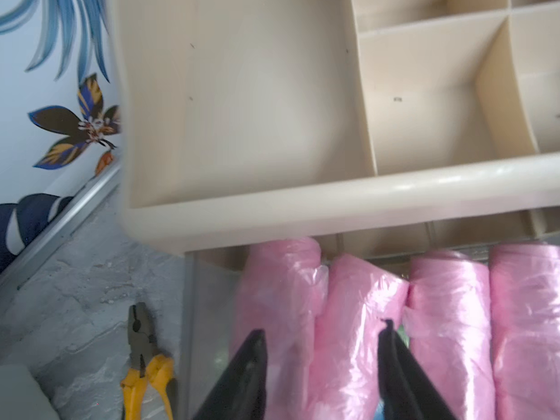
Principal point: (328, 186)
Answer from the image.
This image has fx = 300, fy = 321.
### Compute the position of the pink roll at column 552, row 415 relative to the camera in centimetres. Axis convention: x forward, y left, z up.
(11.9, -9.0, -8.8)

